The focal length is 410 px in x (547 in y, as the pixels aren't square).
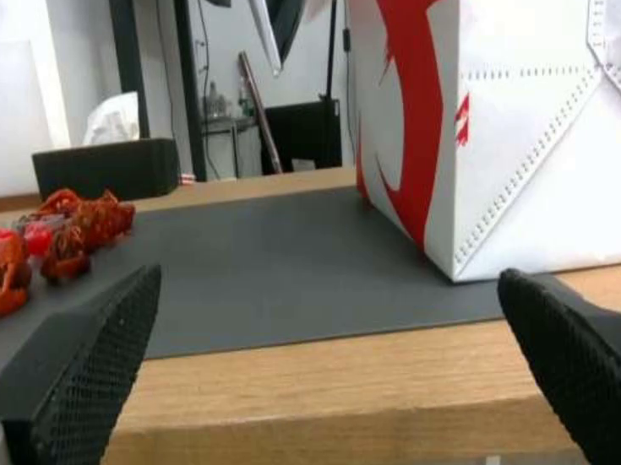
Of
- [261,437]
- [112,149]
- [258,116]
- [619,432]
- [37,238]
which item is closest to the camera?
[619,432]

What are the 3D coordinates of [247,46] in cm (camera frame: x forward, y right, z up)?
(274.2, -42.1, 92.7)

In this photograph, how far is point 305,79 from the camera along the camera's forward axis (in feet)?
9.149

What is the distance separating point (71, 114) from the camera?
32.63 inches

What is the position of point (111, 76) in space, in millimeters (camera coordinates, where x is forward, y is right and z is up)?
(982, -484, 286)

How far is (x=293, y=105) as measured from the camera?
279.3cm

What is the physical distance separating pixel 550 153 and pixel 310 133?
2551 millimetres

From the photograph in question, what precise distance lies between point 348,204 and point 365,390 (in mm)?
332

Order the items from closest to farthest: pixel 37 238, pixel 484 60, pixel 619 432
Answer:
pixel 619 432
pixel 484 60
pixel 37 238

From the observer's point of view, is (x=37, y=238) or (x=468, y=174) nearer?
(x=468, y=174)

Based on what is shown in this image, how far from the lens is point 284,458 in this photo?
18.1 cm

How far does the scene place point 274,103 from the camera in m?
2.856

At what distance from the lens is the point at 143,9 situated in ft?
3.468

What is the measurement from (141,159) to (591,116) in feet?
2.175

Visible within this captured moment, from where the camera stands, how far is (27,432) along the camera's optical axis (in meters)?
0.065

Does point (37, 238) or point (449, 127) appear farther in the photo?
point (37, 238)

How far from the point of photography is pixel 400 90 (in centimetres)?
32.9

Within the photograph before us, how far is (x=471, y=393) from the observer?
180mm

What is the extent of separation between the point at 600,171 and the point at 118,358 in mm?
293

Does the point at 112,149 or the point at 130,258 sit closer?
the point at 130,258

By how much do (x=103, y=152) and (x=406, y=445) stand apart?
696 mm

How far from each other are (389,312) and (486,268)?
74 mm

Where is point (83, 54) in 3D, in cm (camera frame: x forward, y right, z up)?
(87.7, -49.6, 29.2)
